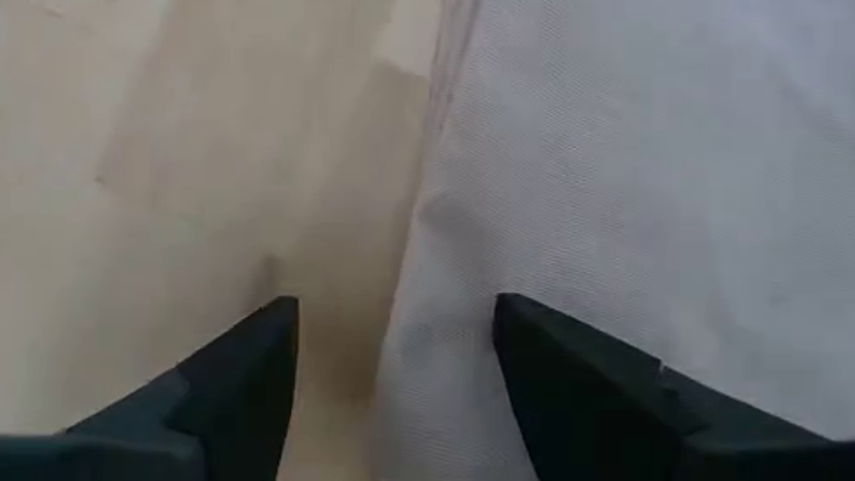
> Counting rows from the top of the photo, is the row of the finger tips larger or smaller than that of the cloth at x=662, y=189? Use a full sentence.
The row number is larger for the finger tips.
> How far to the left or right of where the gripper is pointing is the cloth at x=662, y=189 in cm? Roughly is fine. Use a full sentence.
The left/right displacement of the cloth at x=662, y=189 relative to the tool tip is 6 cm right.
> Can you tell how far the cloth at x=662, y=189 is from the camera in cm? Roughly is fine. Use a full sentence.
In camera coordinates, the cloth at x=662, y=189 has a depth of 12 cm.
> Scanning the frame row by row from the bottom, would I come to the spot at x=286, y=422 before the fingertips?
Yes.
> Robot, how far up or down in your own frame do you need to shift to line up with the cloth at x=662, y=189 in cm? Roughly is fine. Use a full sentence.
In the gripper's frame, the cloth at x=662, y=189 sits relative to its pointing line, up or down, at 2 cm up.
